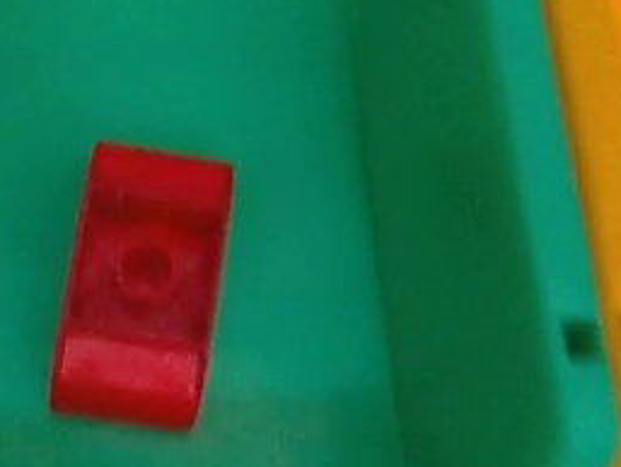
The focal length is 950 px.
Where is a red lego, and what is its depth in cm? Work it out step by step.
Pixel: (136, 318)
Edges: (123, 419), (164, 154)
Apparent span = √((164 − 123)² + (419 − 154)²) = 268 px
Actual span ≈ 5.8 cm
Depth = focal length × actual span ÷ apparent span = 950 × 5.8 ÷ 268 = 20.6 cm
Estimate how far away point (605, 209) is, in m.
0.15
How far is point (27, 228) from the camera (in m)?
0.22
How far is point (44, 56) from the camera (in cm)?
23.0
